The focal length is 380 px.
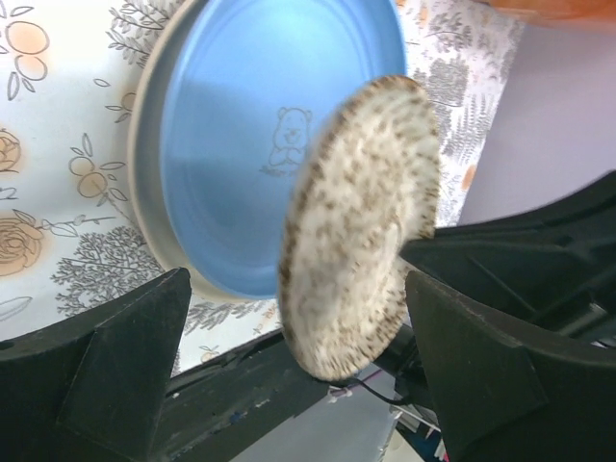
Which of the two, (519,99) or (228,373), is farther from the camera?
(519,99)

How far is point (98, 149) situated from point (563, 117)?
0.60 metres

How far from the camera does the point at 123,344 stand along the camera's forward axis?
3.86 inches

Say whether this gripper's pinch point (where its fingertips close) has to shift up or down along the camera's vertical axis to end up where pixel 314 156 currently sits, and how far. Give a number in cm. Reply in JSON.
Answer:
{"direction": "up", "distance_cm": 4.1}

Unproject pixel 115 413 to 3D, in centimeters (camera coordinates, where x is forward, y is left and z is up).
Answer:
(9.5, 4.7, -4.5)

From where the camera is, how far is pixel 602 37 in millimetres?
490

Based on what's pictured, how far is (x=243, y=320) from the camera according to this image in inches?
11.52

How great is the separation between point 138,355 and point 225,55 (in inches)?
5.59

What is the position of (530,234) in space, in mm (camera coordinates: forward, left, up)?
(205, -126, 0)

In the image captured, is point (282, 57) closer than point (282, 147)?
Yes

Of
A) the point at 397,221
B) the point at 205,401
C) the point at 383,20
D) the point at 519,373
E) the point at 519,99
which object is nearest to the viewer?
the point at 519,373

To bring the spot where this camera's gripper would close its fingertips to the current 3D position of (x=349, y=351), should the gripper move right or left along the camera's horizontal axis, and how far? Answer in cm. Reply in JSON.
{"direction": "right", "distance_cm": 2.7}

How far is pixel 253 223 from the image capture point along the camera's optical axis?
0.779 feet

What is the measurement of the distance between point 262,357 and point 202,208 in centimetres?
18.8

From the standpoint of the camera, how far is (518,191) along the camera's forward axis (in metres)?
0.59

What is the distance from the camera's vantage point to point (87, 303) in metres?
0.19

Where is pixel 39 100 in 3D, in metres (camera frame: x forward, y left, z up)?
(0.145, 0.102, 0.052)

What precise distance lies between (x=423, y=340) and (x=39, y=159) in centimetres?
16.6

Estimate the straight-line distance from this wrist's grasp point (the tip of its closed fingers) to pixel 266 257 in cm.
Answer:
10.7

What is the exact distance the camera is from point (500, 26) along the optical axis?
449mm

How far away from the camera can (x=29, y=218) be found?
158mm

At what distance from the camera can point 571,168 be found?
1.757ft

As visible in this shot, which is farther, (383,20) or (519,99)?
(519,99)

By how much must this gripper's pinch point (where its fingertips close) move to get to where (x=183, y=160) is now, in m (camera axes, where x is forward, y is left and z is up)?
(0.029, 0.054, 0.053)

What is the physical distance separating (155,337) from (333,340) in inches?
3.35

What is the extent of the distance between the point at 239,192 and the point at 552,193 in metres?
0.53

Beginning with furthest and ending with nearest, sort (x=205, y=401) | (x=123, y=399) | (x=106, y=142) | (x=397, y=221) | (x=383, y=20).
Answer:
(x=205, y=401)
(x=383, y=20)
(x=397, y=221)
(x=106, y=142)
(x=123, y=399)
